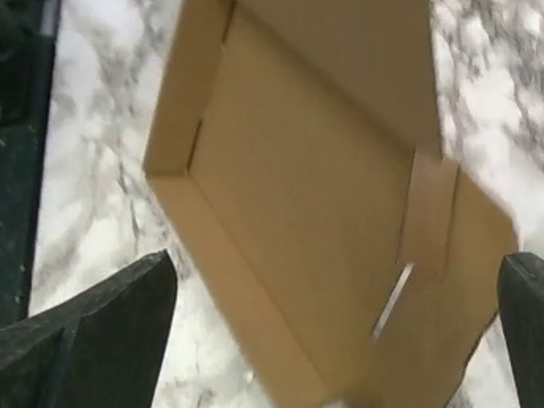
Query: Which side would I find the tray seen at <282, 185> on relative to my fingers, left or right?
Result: left
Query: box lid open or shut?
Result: Open.
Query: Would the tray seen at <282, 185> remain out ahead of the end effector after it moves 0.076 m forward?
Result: yes
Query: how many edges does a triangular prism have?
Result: Nine.
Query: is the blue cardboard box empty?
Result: It's brown, not blue, and looks empty.
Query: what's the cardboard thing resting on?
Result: It's resting on a white and grey marble-patterned surface.
